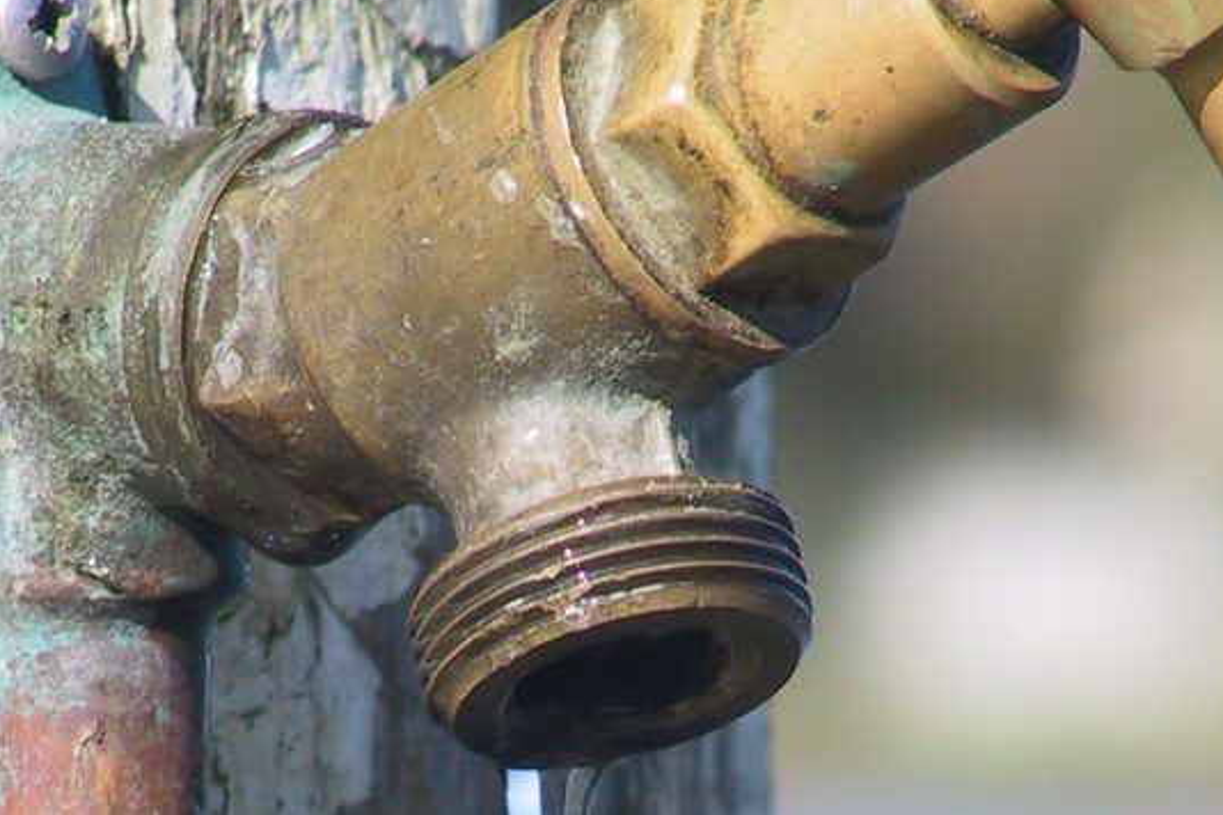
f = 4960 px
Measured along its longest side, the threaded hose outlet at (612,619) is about 1.0 inches.
